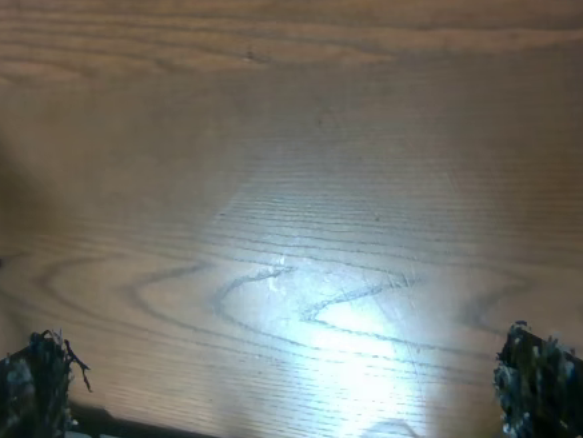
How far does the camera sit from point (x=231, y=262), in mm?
415
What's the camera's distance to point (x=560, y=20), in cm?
31.3
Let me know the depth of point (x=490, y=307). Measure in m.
0.371
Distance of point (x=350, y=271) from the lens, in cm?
39.1
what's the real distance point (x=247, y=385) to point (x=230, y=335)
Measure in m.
0.056
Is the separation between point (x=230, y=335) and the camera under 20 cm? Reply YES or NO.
NO.
